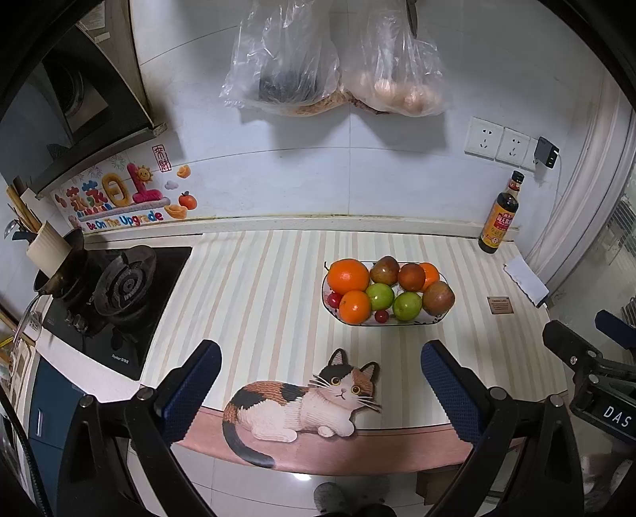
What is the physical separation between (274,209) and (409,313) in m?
0.414

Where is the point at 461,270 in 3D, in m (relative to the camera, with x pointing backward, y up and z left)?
(-0.533, -0.001, -0.351)

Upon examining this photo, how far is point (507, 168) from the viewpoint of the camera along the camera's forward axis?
1.407 ft

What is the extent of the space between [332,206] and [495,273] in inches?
18.29

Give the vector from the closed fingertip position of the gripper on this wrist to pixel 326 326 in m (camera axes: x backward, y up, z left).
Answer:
(-0.336, -0.075, -0.012)

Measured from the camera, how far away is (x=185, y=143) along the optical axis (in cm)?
45.6

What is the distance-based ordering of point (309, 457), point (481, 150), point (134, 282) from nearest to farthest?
point (309, 457), point (481, 150), point (134, 282)

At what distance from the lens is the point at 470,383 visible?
71 millimetres

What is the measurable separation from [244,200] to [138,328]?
0.427 metres

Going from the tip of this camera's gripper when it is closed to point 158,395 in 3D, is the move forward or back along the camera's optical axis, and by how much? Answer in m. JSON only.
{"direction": "back", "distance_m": 0.065}

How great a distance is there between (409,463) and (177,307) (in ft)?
1.901

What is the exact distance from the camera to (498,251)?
22.30 inches

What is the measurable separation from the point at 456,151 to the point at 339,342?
1.573 ft

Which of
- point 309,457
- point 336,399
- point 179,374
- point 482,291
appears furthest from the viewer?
point 482,291

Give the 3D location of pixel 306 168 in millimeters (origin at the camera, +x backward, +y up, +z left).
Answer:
(-515, 228, 30)

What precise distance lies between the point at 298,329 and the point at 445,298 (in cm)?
28.8

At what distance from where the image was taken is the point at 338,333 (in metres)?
0.456

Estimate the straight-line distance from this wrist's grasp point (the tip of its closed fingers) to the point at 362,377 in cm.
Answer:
31.8

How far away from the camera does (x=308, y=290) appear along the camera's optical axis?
524mm

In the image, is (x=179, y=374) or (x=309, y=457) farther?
(x=309, y=457)

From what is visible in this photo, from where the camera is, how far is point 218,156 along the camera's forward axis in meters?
0.489

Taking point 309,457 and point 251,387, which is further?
point 251,387

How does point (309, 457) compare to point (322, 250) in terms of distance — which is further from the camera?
point (322, 250)

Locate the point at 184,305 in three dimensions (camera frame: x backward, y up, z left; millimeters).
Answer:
(-508, -82, 318)

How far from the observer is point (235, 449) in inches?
12.42

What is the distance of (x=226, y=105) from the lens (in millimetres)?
373

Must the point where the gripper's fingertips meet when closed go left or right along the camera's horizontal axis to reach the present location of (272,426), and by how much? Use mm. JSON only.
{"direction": "left", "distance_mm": 80}
